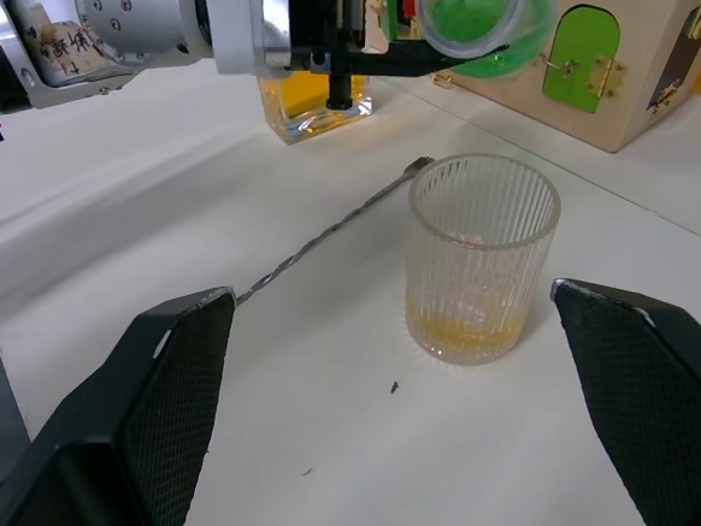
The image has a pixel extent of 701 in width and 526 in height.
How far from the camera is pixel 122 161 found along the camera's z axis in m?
0.410

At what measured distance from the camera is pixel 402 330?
0.279 meters

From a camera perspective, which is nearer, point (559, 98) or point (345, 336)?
point (345, 336)

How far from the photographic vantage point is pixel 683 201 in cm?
33.3

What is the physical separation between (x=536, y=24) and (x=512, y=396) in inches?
7.28

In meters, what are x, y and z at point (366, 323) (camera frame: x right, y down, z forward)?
(0.010, 0.036, 0.283)

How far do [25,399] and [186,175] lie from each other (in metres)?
0.204

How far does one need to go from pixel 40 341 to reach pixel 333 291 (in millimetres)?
180

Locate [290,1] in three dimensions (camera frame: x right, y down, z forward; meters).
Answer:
(-0.025, -0.107, 0.194)

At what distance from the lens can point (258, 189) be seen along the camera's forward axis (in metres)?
0.374

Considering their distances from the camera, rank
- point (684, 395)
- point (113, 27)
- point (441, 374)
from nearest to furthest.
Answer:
point (684, 395) → point (113, 27) → point (441, 374)

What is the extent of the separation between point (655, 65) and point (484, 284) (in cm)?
24.4

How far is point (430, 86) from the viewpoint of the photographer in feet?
1.536

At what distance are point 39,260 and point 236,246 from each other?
141mm

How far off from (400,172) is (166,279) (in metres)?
0.193

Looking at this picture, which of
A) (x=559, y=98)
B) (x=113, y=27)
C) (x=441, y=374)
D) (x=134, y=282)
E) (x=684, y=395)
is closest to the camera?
(x=684, y=395)

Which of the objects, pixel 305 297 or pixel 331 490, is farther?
pixel 305 297

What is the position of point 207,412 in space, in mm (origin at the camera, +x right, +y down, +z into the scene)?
(-25, 26, 83)

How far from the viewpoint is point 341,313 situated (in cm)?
28.9

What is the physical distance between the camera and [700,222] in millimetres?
319

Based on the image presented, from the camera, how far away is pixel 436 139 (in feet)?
1.339

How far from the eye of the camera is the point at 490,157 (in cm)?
23.4

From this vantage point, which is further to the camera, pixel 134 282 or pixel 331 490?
pixel 134 282
